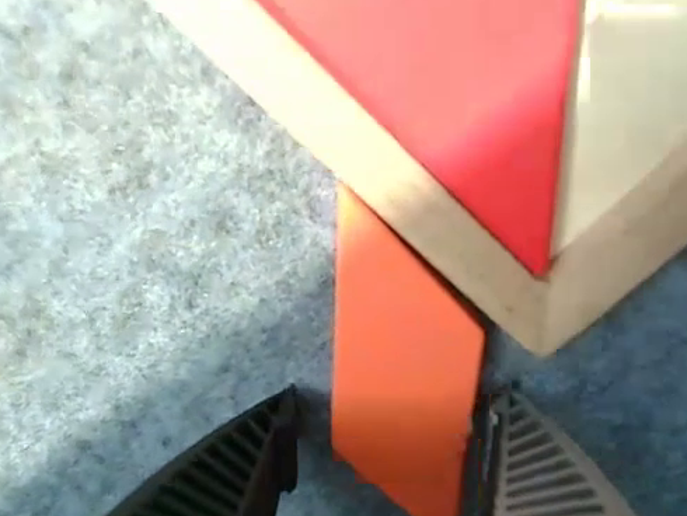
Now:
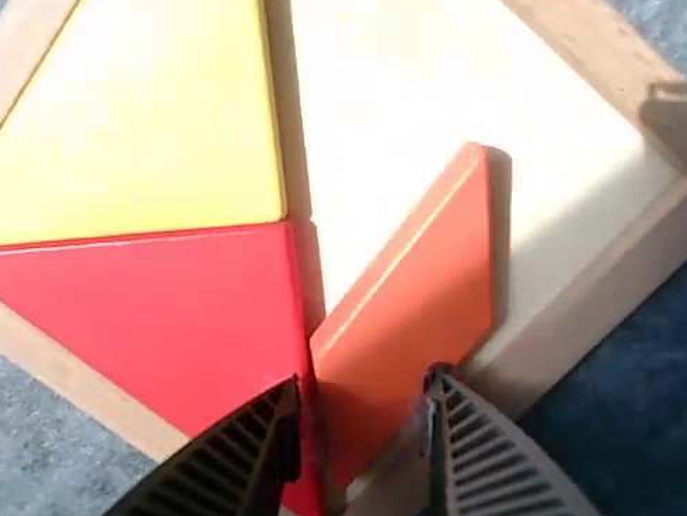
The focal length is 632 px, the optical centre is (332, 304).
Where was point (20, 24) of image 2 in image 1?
out of view
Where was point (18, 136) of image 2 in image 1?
out of view
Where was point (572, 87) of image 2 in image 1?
out of view
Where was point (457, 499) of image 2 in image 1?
on the gripper
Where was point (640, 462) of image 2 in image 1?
out of view
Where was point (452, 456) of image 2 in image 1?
on the gripper
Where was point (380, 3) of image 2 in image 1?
out of view
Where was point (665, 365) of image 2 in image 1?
out of view
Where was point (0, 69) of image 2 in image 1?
out of view
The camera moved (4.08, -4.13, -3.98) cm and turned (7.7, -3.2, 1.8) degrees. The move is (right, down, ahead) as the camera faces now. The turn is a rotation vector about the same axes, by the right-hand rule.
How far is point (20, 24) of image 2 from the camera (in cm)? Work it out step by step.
Same point in image 1: out of view, so can't triangulate
Depth ≈ 10.9 cm
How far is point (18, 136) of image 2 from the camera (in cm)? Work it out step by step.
Same point in image 1: out of view, so can't triangulate
Depth ≈ 11.5 cm
